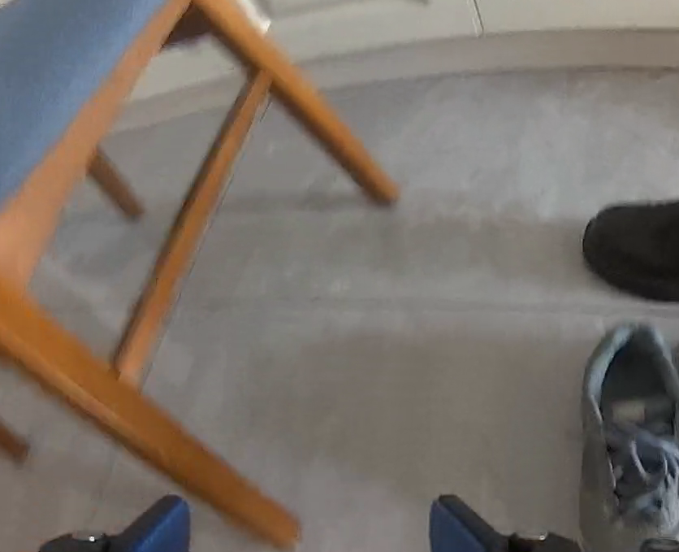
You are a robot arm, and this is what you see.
Question: Give me the direct distance from the spot at pixel <202, 119> to the blue seat at <40, 77>.
1. 73.4 centimetres
2. 34.9 centimetres
Answer: 1. 73.4 centimetres

Question: Give me the direct distance from the spot at pixel <114, 304> to the spot at pixel <587, 285>.
1. 63.1 centimetres
2. 18.7 centimetres
3. 115.8 centimetres
4. 34.4 centimetres
Answer: 1. 63.1 centimetres

Question: Give me the direct distance from the spot at pixel <79, 307> to the spot at pixel <44, 315>.
1. 40.7 centimetres
2. 57.5 centimetres
Answer: 2. 57.5 centimetres

